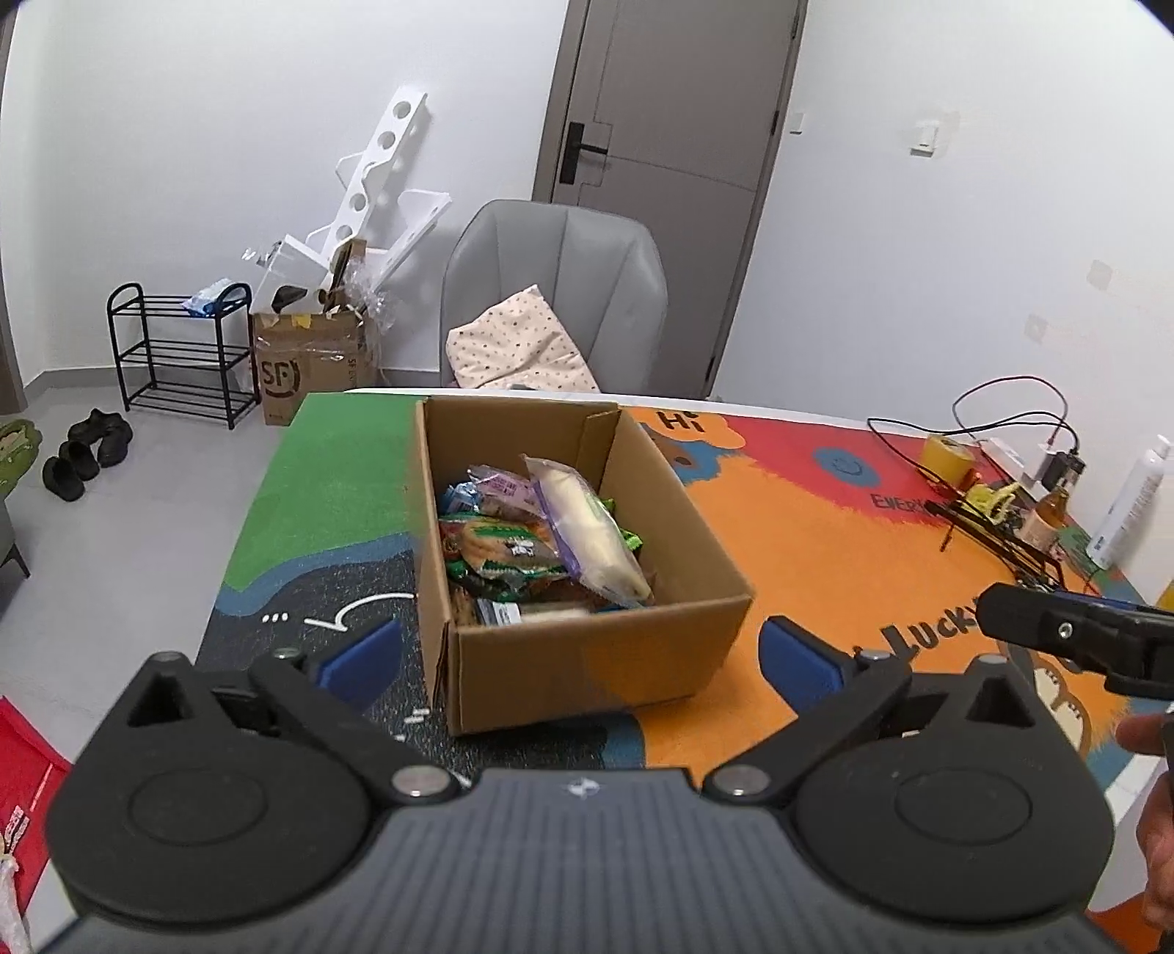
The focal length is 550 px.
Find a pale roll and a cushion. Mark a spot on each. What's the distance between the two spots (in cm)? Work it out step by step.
Pale roll: pixel (588, 529), depth ~ 33.4 cm
Cushion: pixel (524, 345), depth ~ 109.8 cm
Offset across the image ~ 34.5 cm
Depth offset = 109.8 - 33.4 = 76.4 cm
Total distance = sqrt(offset across the image**2 + depth offset**2) = sqrt(34.5**2 + 76.4**2) = 83.8 cm
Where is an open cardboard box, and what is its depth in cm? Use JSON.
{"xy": [588, 661], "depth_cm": 25.5}
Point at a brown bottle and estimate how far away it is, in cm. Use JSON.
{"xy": [1046, 518], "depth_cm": 52.7}
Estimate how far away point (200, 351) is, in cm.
178.9
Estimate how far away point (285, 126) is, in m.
1.396
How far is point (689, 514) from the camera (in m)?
0.329
